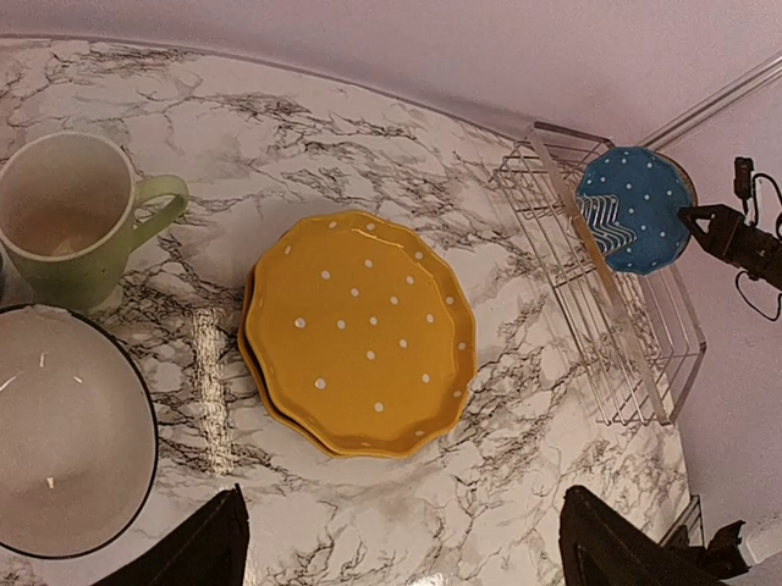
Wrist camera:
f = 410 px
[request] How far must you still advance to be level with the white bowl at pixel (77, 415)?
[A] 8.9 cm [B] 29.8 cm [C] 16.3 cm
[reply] [A]
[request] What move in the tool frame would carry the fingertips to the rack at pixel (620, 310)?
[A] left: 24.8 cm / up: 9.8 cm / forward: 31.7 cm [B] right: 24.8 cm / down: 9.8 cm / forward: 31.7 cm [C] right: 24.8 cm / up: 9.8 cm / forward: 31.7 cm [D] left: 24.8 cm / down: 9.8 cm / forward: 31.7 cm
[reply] [B]
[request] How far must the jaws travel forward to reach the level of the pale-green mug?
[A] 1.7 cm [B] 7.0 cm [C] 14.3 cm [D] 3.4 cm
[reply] [C]
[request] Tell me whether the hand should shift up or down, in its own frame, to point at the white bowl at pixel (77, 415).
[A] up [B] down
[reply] [B]
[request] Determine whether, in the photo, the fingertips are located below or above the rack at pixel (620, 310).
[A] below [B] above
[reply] [A]
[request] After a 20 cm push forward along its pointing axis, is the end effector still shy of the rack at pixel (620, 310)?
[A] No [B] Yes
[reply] [B]
